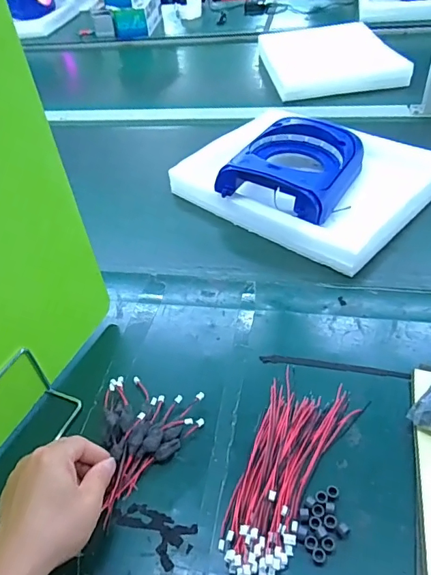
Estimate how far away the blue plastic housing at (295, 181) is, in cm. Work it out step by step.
Edge pixels: (239, 151), (351, 185)
Real span ≈ 18.1 cm
Apparent span = sqrt((351 - 239)^2 + (185 - 151)^2) = 117 px
Focal length ≈ 450 px
Distance from the camera = focal length * real span / apparent span = 450 * 18.1 / 117 = 69.6 cm
